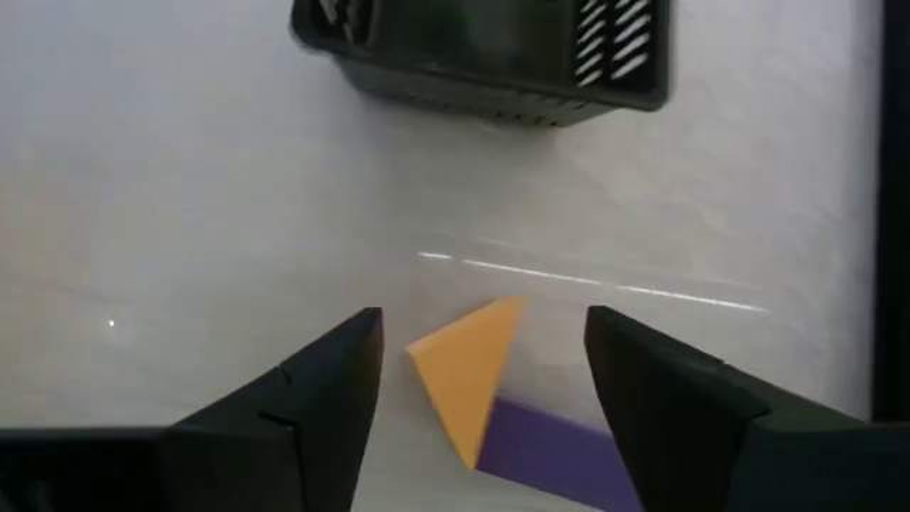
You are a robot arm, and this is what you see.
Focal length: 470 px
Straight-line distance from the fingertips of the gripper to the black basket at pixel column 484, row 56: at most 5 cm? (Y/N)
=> N
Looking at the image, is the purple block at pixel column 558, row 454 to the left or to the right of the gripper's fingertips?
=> right
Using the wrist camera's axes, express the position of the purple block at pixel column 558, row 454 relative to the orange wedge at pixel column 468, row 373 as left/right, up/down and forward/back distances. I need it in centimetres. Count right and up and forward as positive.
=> (3.4, -3.6, 2.5)
